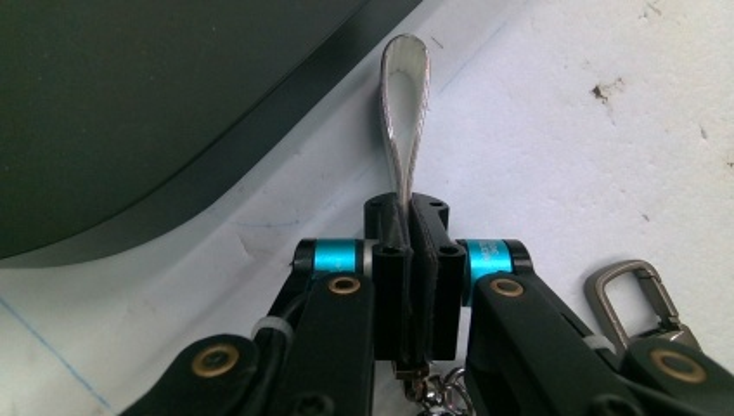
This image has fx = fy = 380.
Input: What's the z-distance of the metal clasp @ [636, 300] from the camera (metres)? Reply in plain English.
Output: From the viewpoint of this photo, the metal clasp @ [636, 300] is 0.116 metres away.
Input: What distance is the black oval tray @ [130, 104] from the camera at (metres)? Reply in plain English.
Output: Measured from the camera, the black oval tray @ [130, 104] is 0.112 metres away.
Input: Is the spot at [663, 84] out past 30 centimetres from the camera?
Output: No.
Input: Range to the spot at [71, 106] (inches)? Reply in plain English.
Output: Relative to the camera, the spot at [71, 106] sits at a depth of 4.3 inches.
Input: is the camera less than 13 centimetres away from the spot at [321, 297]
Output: Yes.
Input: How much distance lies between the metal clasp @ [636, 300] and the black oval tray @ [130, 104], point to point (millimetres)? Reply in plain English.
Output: The 3D distance between the metal clasp @ [636, 300] and the black oval tray @ [130, 104] comes to 165 millimetres.
